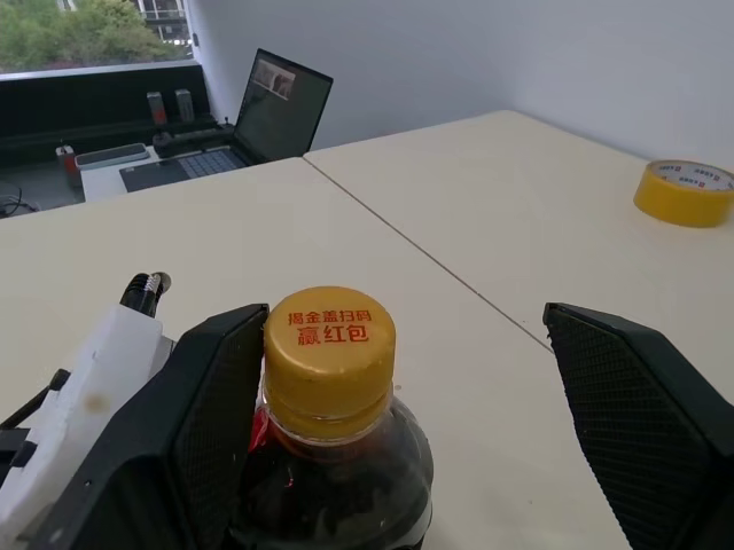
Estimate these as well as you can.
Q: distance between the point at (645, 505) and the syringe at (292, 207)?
Not in the image.

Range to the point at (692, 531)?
~6.2 cm.

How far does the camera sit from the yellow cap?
~9.2 cm.

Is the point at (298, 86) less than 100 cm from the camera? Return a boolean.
True

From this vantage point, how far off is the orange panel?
Not in the image.

